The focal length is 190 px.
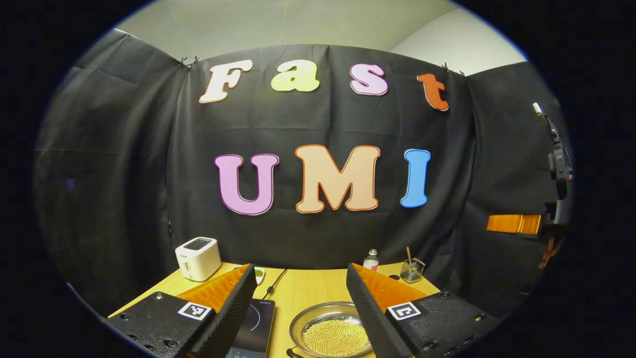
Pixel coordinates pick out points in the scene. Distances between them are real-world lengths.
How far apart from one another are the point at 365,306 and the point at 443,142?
3.091ft

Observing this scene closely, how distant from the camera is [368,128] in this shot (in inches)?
28.88

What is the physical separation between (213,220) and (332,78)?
0.954 m

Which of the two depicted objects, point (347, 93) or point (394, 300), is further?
point (347, 93)

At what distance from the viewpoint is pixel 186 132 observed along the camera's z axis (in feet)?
2.450

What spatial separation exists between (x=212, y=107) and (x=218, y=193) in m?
0.495

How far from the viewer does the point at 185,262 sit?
0.501 meters

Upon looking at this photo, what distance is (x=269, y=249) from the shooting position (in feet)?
2.487

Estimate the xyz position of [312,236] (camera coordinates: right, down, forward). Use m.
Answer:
(-0.019, 0.286, 0.763)

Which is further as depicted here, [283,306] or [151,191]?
[151,191]

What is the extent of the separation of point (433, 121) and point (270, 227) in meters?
0.976

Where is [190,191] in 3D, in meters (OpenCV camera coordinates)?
(-0.627, 0.062, 0.745)

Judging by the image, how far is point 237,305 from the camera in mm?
81

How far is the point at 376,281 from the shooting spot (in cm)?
11.2

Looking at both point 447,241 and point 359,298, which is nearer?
point 359,298

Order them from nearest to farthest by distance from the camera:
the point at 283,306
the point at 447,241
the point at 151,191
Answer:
the point at 283,306
the point at 151,191
the point at 447,241

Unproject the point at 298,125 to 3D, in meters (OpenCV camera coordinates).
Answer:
(-0.079, -0.261, 0.749)

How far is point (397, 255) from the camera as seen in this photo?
0.771 m

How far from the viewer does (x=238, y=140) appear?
29.52 inches

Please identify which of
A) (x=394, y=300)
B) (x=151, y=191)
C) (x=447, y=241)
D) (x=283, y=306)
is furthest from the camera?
(x=447, y=241)

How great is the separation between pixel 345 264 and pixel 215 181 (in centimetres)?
75.7

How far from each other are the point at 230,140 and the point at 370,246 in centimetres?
84.1

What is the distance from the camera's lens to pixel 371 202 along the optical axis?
743mm
